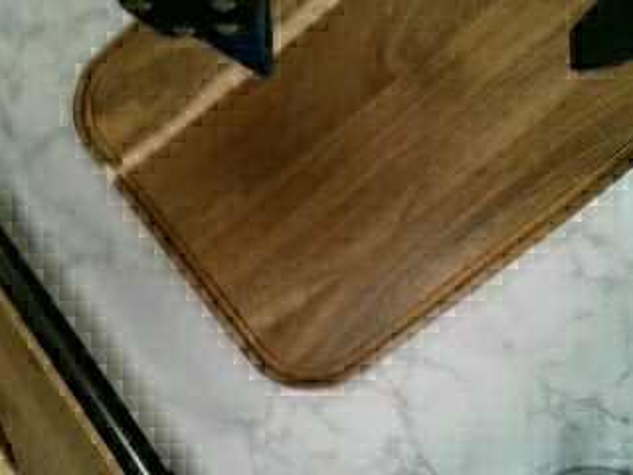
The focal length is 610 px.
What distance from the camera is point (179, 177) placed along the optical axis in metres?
0.447

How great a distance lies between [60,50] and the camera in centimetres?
47.4

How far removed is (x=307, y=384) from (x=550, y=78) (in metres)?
0.274

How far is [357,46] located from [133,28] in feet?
0.566

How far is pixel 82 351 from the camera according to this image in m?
0.367

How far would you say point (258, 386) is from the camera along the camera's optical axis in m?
0.444

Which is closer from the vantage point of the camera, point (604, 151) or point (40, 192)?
point (604, 151)

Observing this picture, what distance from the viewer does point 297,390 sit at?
44.2cm

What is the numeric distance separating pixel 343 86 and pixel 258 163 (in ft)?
0.274

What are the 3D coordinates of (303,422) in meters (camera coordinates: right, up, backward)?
(-0.009, -0.133, -0.440)

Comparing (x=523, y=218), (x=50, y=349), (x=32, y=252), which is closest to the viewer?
(x=50, y=349)

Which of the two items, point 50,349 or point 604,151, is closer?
point 50,349

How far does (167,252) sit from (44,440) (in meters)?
0.146

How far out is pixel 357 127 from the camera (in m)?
0.440

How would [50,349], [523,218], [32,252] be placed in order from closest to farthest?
[50,349] → [523,218] → [32,252]

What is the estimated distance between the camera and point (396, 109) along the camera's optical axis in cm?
43.9

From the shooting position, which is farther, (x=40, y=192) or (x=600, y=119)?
(x=40, y=192)

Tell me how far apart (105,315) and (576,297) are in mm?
342

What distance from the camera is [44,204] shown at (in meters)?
0.467

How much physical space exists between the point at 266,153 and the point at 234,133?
0.028m

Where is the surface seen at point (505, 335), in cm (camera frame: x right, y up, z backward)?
(13.3, -6.9, -43.6)

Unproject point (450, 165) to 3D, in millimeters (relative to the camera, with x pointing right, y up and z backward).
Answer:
(94, 51, -433)

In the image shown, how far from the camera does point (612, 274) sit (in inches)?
17.13
